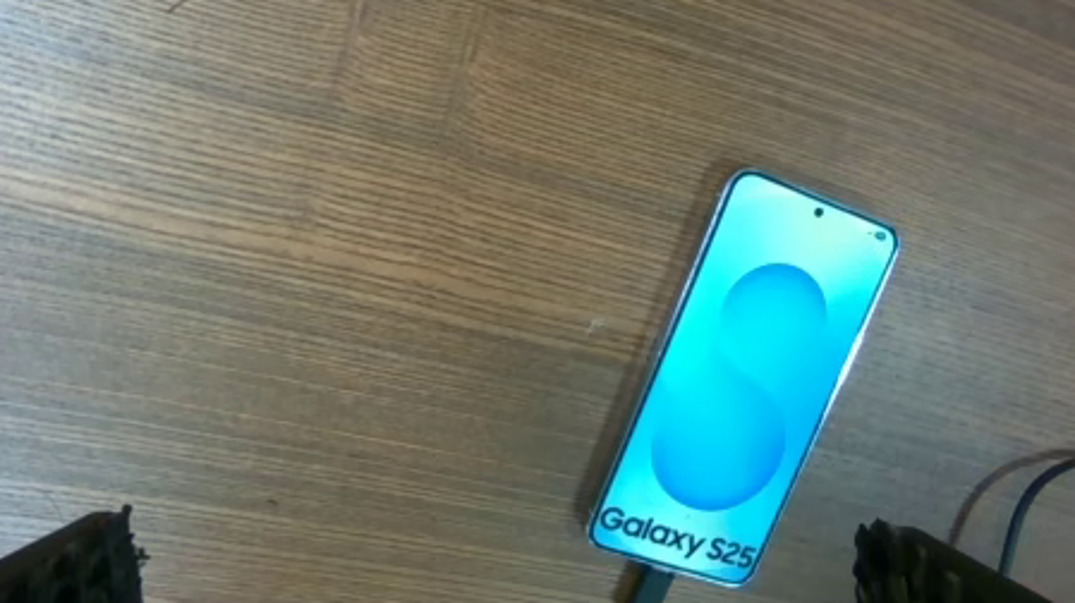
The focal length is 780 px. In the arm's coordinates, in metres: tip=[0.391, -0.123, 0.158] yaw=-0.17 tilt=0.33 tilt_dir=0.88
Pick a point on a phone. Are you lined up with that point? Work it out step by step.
Phone: at (796, 257)
Spot straight below the gripper: (423, 302)
Gap right in the picture ≈ 0.130 m
Gap up in the picture ≈ 0.015 m
Picture right, in the arm's axes = (cos(yaw), sin(yaw)) = (cos(-0.17), sin(-0.17)) = (0.986, -0.169)
Picture up, in the arm's axes = (-sin(yaw), cos(yaw)) = (0.169, 0.986)
Move = gap right × picture right + gap up × picture up = 0.130 × (0.986, -0.169) + 0.015 × (0.169, 0.986) = (0.131, -0.007) m
New position = tip + move = (0.391, -0.123) + (0.131, -0.007) = (0.522, -0.130) m
Distance to move = √(0.131² + (-0.007)²) = 0.131 m
Lined up (within 0.02 m)? 0.131 ≥ 0.02, so no
